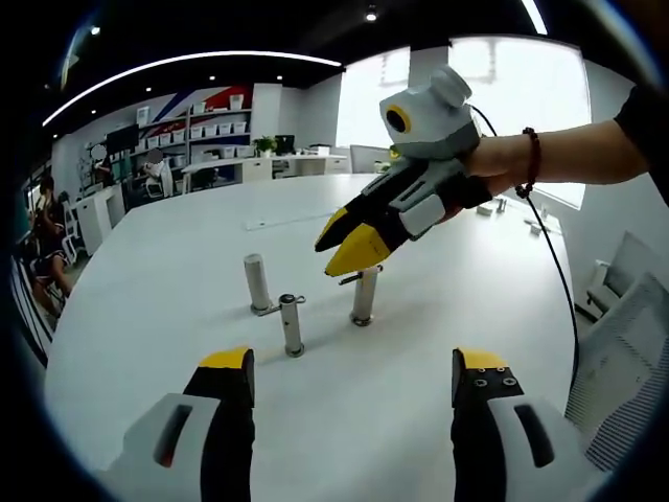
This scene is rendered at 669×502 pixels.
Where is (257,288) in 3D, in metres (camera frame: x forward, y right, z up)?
(0.210, -0.091, -0.034)

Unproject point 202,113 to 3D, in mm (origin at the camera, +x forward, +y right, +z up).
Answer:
(3342, -3204, 3115)

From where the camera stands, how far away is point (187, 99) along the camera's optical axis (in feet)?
10.223

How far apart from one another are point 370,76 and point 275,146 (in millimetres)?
2146

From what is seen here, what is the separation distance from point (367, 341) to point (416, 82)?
3319 millimetres

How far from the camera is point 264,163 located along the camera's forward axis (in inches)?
105.60

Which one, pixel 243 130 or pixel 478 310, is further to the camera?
pixel 243 130

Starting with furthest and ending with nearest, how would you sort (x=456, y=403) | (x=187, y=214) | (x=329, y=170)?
(x=329, y=170), (x=187, y=214), (x=456, y=403)

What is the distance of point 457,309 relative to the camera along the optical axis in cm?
25.1

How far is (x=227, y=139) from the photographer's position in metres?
4.041

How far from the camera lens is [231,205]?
0.586 meters

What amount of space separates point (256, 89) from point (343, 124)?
253.5 centimetres

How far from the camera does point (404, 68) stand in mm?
2433

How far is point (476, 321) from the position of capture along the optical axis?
230 millimetres

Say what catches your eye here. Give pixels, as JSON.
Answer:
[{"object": "thin cotter pin", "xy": [367, 273]}]

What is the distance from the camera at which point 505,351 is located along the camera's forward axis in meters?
0.183

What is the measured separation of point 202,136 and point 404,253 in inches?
208.83

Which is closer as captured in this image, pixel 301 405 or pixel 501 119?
pixel 301 405
